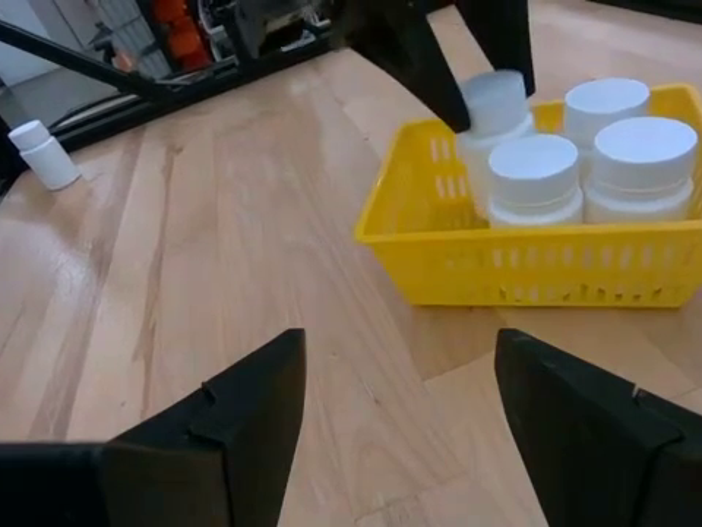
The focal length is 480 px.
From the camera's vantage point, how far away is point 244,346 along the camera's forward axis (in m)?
0.270

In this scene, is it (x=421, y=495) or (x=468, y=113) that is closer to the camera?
(x=421, y=495)

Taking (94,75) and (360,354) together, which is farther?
(94,75)

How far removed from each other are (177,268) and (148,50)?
2.552m

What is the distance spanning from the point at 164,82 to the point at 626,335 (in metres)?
0.647

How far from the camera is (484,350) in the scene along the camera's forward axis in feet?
0.725

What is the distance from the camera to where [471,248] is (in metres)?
0.202

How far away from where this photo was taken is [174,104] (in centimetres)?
65.2

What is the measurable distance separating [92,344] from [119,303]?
0.120ft

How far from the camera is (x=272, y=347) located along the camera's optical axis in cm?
9.3

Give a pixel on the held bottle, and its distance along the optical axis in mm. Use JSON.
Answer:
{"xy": [496, 100], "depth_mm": 219}

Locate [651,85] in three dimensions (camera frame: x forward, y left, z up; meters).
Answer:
(0.353, -0.226, 0.134)

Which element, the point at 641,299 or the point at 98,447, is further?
the point at 641,299

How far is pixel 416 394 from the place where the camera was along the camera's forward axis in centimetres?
21.4

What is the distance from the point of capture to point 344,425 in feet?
0.700

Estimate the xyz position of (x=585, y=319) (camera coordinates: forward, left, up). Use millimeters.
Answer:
(218, -109, -26)

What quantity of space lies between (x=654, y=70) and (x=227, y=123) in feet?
1.401

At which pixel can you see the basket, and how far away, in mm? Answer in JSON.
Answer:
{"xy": [427, 191], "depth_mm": 304}

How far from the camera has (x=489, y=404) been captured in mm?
201
